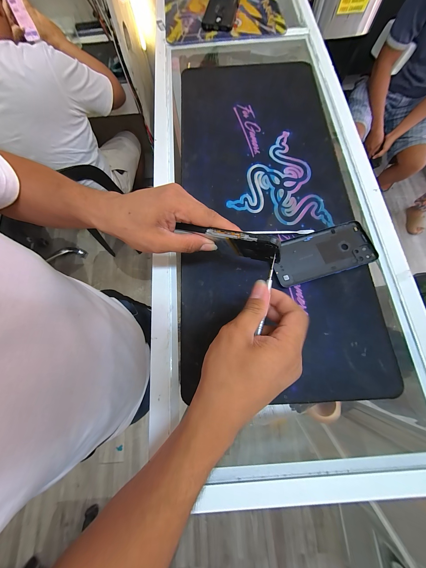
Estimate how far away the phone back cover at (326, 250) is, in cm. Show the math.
Opposite edges: (274, 269), (370, 241)
Real span ≈ 16.1 cm
Span in the image = √((370 − 274)² + (269 − 241)²) = 100 px
Focal length ≈ 200 px
Distance from the camera = focal length × real span / span in the image = 200 × 16.1 / 100 = 32.2 cm
